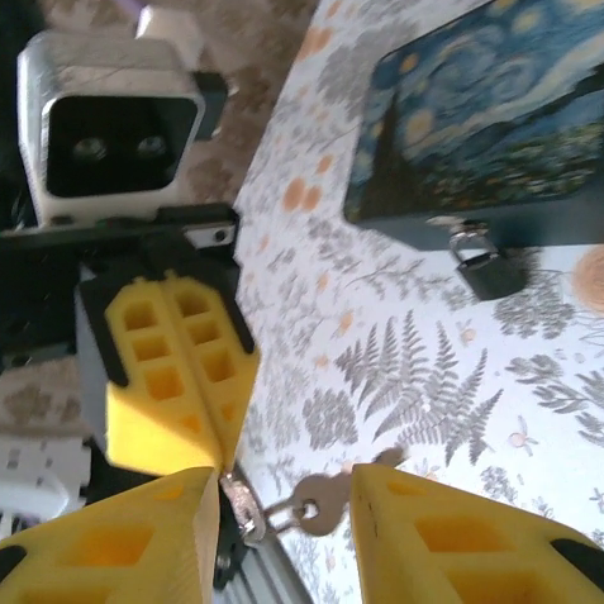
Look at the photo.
<question>Pushed sideways the long way to the frame's border, which border does the padlock at [490, 270] hit, right or left?</question>
<answer>Left.</answer>
<question>Suppose a camera move to centre the padlock at [490, 270] is too large. Which side of centre will the padlock at [490, 270] end up on, right or left?</question>
<answer>Left.</answer>
